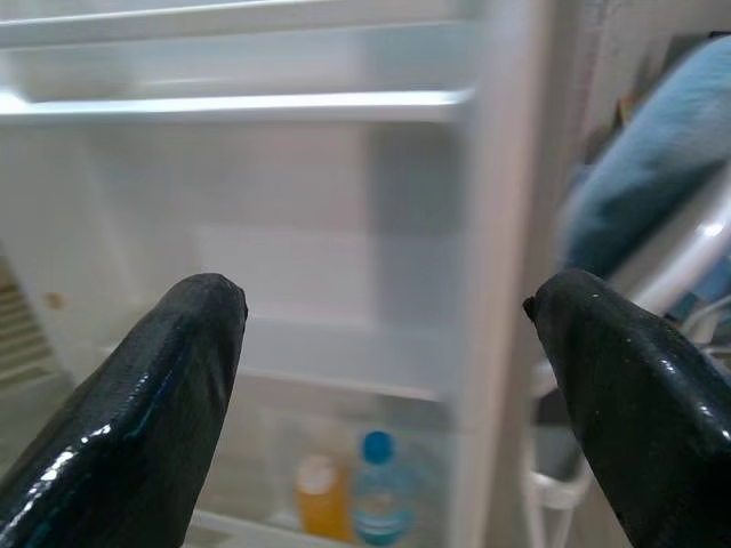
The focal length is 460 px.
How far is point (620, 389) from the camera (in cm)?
7.1
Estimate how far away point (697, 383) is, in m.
0.061
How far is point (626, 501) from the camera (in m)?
0.071
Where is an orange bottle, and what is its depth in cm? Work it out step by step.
Position in the image: (320, 497)
Edge pixels: (296, 502), (347, 497)
Size in the image = sqrt((347 - 296)^2 + (502 - 497)^2) = 51 px
Real size: about 5.2 cm
Distance from the camera = focal length * real size / size in the image = 460 * 5.2 / 51 = 46.9 cm
